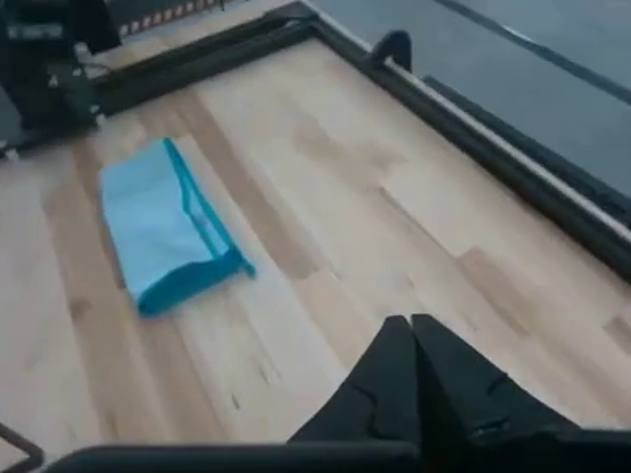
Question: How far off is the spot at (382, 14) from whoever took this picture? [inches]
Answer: 107.3 inches

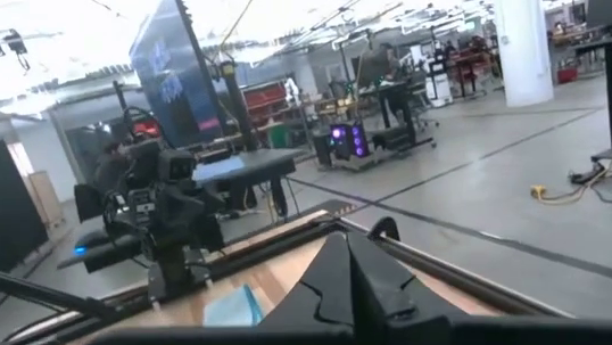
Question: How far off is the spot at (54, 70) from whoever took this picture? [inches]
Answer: 193.7 inches

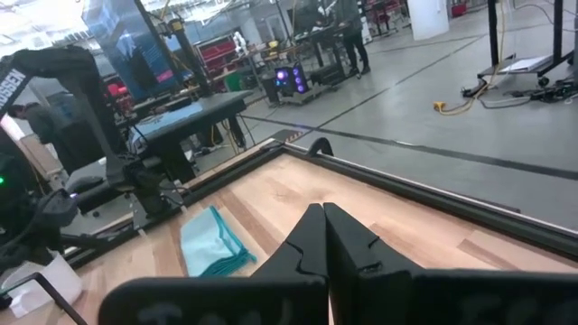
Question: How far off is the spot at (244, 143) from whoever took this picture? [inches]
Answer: 67.5 inches

